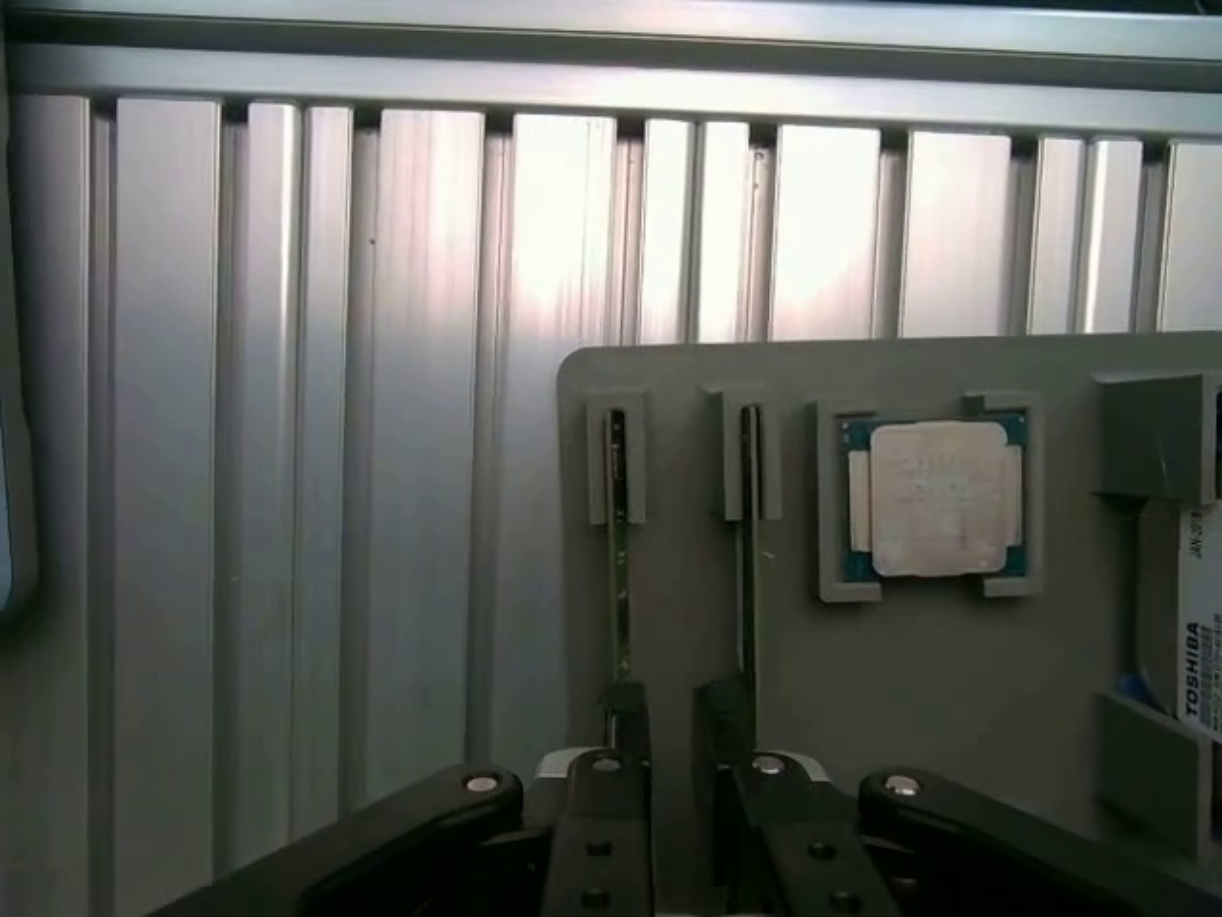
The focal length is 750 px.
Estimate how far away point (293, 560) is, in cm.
23.2
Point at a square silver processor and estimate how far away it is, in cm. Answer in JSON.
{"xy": [936, 488], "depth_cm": 20.9}
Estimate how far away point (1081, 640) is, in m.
0.22
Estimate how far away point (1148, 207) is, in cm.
22.9
